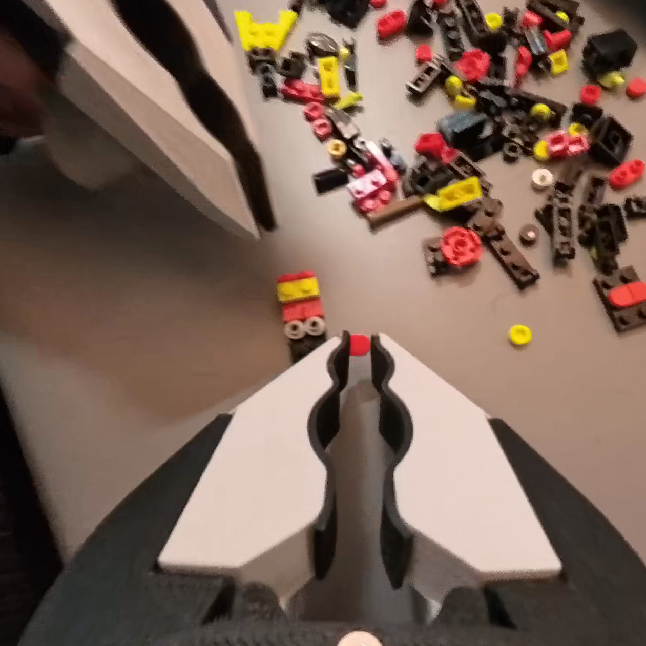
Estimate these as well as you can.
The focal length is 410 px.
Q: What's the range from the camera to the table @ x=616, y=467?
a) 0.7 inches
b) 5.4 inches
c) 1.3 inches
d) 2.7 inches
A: b) 5.4 inches
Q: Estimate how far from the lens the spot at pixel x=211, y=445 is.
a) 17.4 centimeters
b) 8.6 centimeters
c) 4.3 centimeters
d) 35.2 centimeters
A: b) 8.6 centimeters
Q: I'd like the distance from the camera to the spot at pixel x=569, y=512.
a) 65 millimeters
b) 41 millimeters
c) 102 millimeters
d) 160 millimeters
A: a) 65 millimeters
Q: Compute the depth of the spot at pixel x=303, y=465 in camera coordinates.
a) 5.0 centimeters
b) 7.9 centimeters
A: b) 7.9 centimeters
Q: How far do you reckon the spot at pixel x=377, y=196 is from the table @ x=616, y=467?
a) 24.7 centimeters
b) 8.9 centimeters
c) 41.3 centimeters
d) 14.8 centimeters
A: d) 14.8 centimeters
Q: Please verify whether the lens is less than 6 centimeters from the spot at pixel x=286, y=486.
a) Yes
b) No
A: b) No
